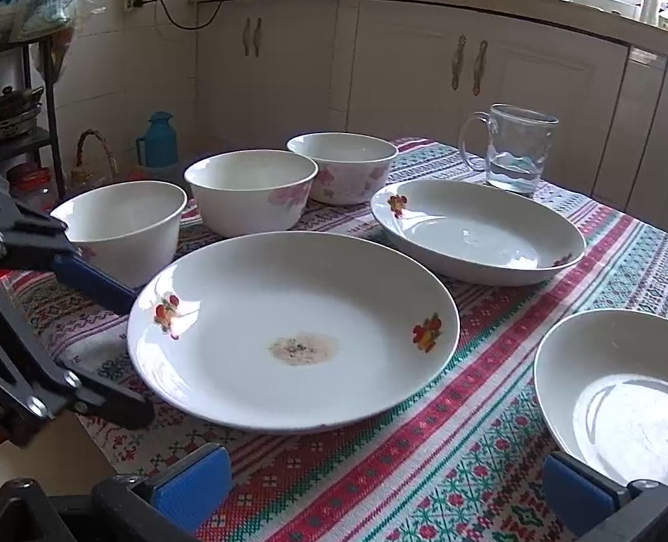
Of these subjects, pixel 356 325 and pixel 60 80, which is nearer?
pixel 356 325

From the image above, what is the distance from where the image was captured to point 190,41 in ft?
5.85

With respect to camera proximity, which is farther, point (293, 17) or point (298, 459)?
point (293, 17)

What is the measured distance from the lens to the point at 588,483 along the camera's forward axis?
3.61 inches

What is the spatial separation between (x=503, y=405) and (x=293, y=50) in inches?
59.05

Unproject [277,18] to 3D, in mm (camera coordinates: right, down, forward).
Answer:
(-209, -863, 1486)

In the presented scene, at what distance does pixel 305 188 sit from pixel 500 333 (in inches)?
7.47

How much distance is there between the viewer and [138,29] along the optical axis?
1602 millimetres

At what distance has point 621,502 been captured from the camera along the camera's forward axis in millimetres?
77

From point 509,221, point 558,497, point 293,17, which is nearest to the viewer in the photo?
point 558,497

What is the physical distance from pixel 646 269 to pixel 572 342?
23.5 centimetres

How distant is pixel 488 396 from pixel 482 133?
1.02 metres

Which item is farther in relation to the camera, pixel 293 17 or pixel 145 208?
pixel 293 17

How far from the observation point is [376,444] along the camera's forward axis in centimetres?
22.3

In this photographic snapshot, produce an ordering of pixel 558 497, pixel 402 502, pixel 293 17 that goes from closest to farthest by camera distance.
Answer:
pixel 558 497
pixel 402 502
pixel 293 17

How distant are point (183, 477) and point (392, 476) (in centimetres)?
12.8

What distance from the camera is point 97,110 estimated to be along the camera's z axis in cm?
162.0

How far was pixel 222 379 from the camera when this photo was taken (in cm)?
25.8

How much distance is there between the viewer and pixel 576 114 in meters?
0.96

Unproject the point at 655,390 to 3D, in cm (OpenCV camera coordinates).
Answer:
(20.3, 7.0, 25.1)

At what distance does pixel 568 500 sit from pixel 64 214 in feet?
1.24

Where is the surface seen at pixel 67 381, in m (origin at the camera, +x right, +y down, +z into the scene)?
(-0.108, 0.040, 0.170)

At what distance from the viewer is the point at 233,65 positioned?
1.72 meters
